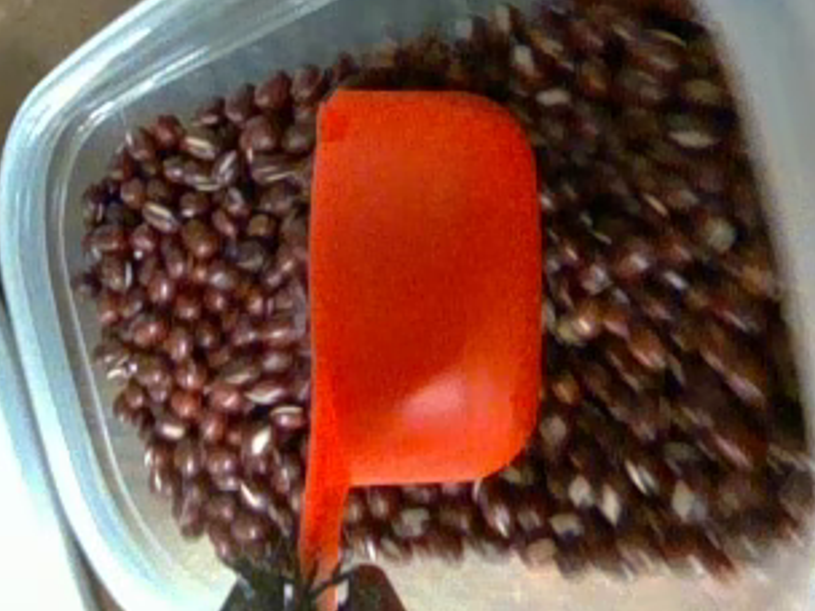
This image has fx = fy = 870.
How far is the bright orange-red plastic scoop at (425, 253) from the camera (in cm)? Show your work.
Physical span ≈ 5.7 cm
Opposite edges: (419, 481), (430, 92)
Span in pixels = √((430 − 419)² + (481 − 92)²) = 389 px
Distance = focal length × physical span ÷ span in pixels = 870 × 5.7 ÷ 389 = 12.7 cm
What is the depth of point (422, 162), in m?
0.124
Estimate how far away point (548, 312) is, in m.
0.140
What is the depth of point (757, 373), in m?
0.118
